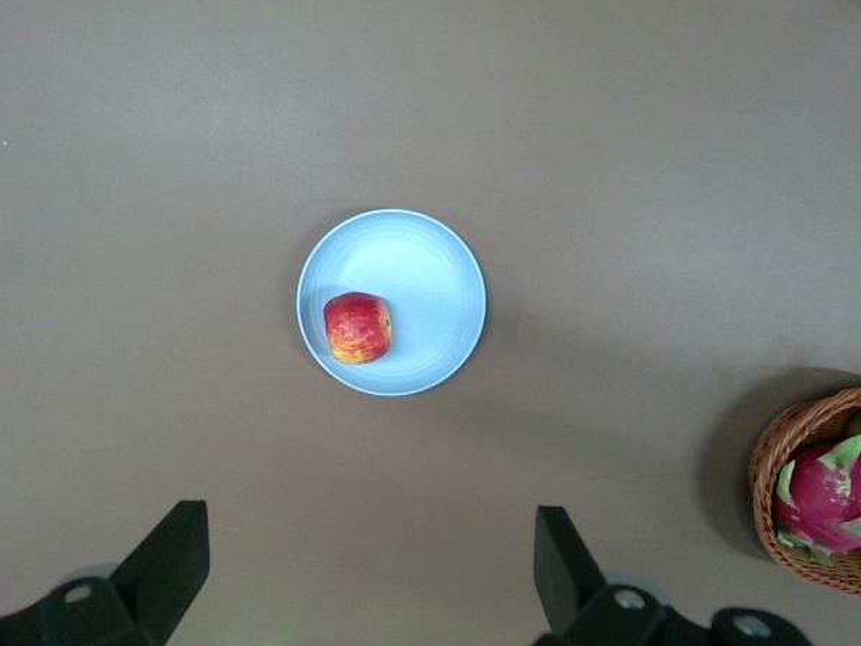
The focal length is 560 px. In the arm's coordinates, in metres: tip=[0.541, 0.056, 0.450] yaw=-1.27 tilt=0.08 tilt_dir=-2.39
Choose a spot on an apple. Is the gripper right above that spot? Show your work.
Apple: at (360, 330)
Going straight down, the gripper lands at: (383, 328)
Gap right in the picture ≈ -0.022 m
Gap up in the picture ≈ 0.000 m
Picture right, in the arm's axes = (cos(yaw), sin(yaw)) = (cos(-1.27), sin(-1.27)) = (0.296, -0.955)
Picture up, in the arm's axes = (-sin(yaw), cos(yaw)) = (0.955, 0.296)
Move = gap right × picture right + gap up × picture up = -0.022 × (0.296, -0.955) + 0.000 × (0.955, 0.296) = (-0.007, 0.021) m
Goal = tip + move = (0.541, 0.056) + (-0.007, 0.021) = (0.534, 0.077) m
Distance to move = √((-0.007)² + 0.021²) = 0.022 m
Lined up (within 0.02 m)? 0.022 ≥ 0.02, so no
